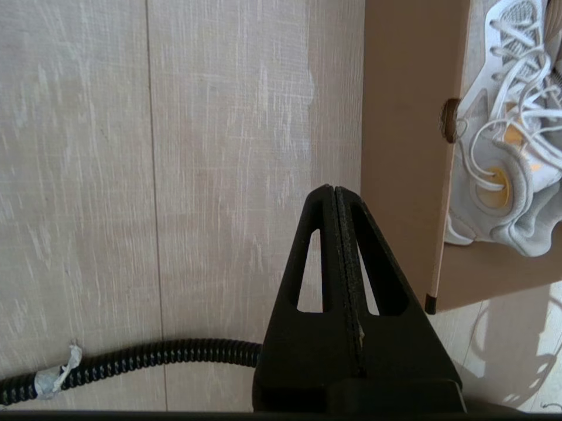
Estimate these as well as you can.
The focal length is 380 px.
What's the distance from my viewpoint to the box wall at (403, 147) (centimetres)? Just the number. 29.5
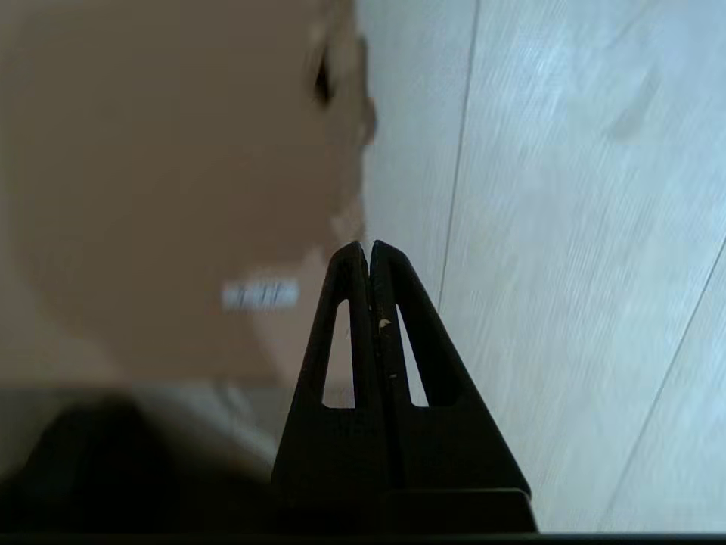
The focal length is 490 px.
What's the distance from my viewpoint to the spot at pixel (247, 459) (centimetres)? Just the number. 53.9
